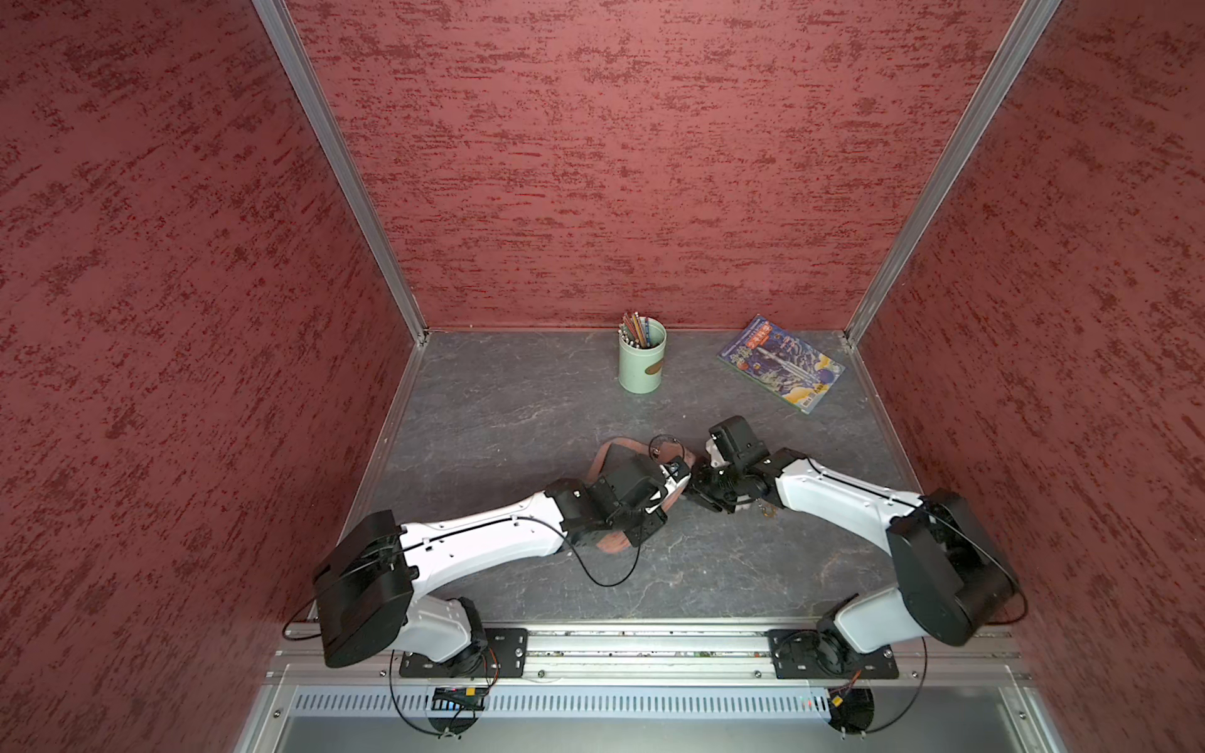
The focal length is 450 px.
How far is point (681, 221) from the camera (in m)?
1.013
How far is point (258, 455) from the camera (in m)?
0.713
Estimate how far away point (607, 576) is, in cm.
83.6
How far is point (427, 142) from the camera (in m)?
0.884
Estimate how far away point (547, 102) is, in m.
0.821
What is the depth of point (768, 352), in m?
1.186
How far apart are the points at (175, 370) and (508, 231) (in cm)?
63.9
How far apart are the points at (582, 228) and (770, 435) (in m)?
0.636
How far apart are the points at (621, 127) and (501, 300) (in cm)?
53.4
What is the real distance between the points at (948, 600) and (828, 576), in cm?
44.4
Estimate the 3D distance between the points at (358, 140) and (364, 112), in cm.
6.4
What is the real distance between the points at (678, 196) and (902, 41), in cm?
43.8
